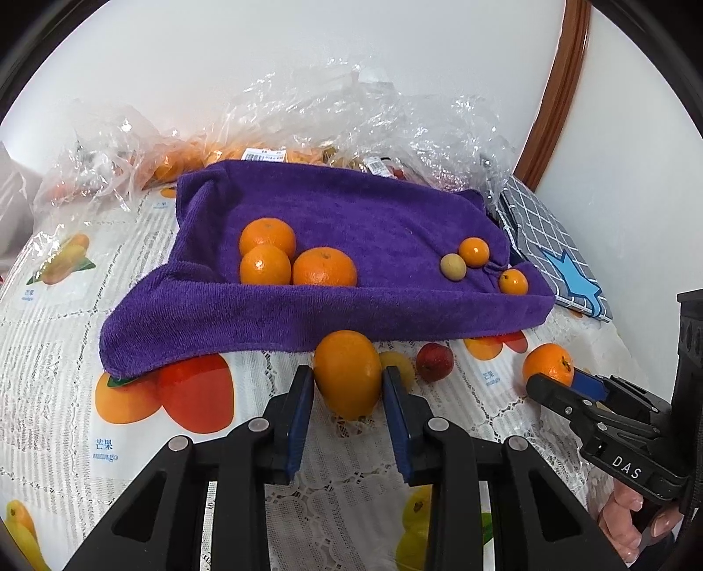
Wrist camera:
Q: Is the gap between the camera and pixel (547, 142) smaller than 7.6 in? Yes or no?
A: no
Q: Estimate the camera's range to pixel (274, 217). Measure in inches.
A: roughly 9.5 in
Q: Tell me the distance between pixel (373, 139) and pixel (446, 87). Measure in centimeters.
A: roughly 24.0 cm
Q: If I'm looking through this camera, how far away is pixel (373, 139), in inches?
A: roughly 13.6 in
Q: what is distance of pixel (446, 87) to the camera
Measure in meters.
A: roughly 0.375 m
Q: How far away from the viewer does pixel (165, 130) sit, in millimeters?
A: roughly 284 mm
